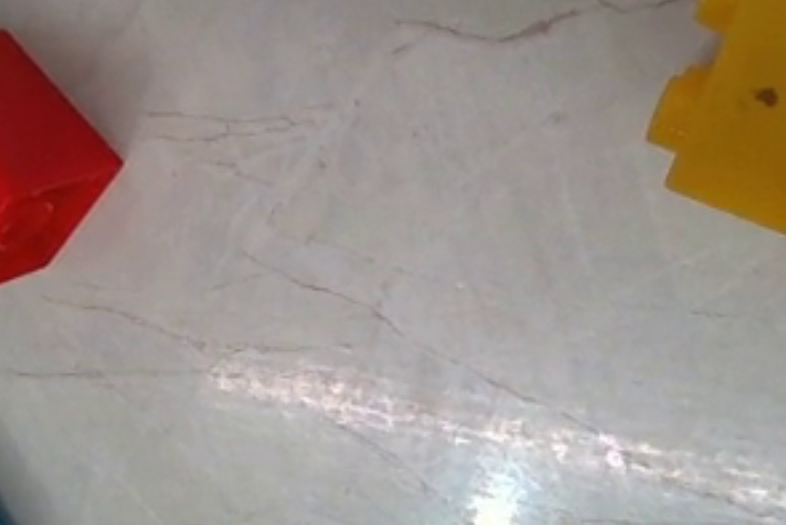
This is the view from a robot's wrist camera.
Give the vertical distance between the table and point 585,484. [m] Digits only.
0.000
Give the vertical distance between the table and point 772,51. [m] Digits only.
0.031
